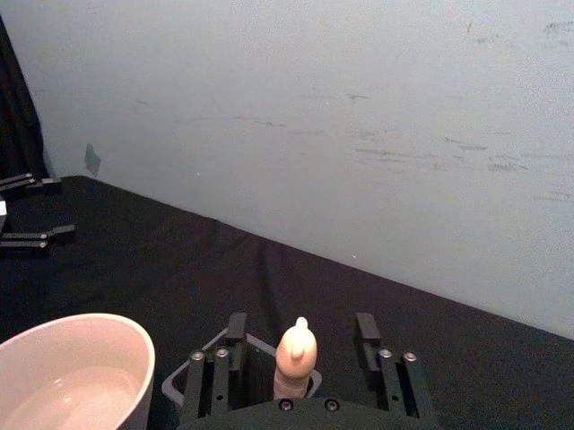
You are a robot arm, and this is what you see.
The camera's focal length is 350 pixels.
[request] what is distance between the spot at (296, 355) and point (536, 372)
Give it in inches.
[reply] 11.6 in.
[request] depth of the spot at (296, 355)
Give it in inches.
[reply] 5.6 in.
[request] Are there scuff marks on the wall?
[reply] Yes, there are several.
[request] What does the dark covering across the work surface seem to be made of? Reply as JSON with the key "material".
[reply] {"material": "fabric"}
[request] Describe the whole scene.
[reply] A black gripper reaches over a dark-covered surface, with a pale pinkish object with a small rounded tip between its jaws and a dark tray-like item behind it. A pale pink bowl sits at the lower left, and part of another black mechanical device shows at the left edge. A scuffed, pale grey-blue wall fills the background.
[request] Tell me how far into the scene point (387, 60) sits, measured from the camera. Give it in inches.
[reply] 14.3 in.
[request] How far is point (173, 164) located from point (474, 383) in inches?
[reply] 21.2 in.
